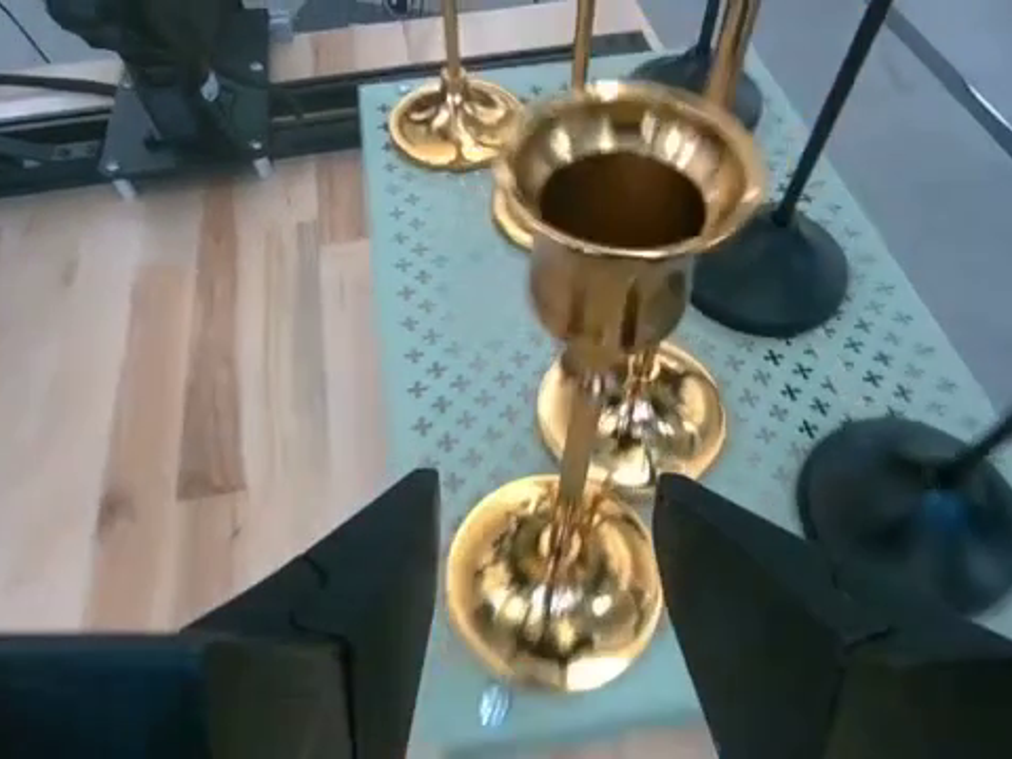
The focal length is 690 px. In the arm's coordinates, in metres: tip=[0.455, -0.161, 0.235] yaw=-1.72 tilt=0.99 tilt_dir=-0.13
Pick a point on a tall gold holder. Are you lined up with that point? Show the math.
Tall gold holder: pixel (452, 119)
Going straight down, the gripper lands at: (528, 667)
Error right in the picture ≈ -0.029 m
Error up in the picture ≈ 0.245 m
Picture right, in the arm's axes = (cos(yaw), sin(yaw)) = (cos(-1.72), sin(-1.72)) = (-0.149, -0.989)
Picture up, in the arm's axes = (-sin(yaw), cos(yaw)) = (0.989, -0.149)
Move = error right × picture right + error up × picture up = -0.029 × (-0.149, -0.989) + 0.245 × (0.989, -0.149) = (0.247, -0.008) m
Target = tip + move = (0.455, -0.161) + (0.247, -0.008) = (0.702, -0.169) m
Length of the move = √(0.247² + (-0.008)²) = 0.247 m
Lined up (within 0.02 m)? 0.247 ≥ 0.02, so no
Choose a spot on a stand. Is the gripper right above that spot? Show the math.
Stand: pixel (770, 281)
Going straight down, the gripper lands at: (528, 667)
Error right in the picture ≈ 0.097 m
Error up in the picture ≈ 0.137 m
Picture right, in the arm's axes = (cos(yaw), sin(yaw)) = (cos(-1.72), sin(-1.72)) = (-0.149, -0.989)
Picture up, in the arm's axes = (-sin(yaw), cos(yaw)) = (0.989, -0.149)
Move = error right × picture right + error up × picture up = 0.097 × (-0.149, -0.989) + 0.137 × (0.989, -0.149) = (0.121, -0.116) m
Target = tip + move = (0.455, -0.161) + (0.121, -0.116) = (0.576, -0.277) m
Length of the move = √(0.121² + (-0.116)²) = 0.168 m
Lined up (within 0.02 m)? 0.168 ≥ 0.02, so no
